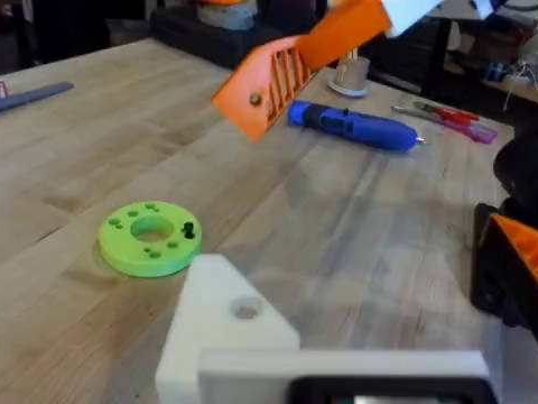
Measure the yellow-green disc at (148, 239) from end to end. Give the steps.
True size ≈ 8.8 cm
Edge pixels: (99, 239), (201, 239)
Size in pixels = 201 - 99 = 102 px
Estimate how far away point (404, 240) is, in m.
0.473
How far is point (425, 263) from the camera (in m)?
0.447
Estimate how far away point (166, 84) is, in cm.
69.6
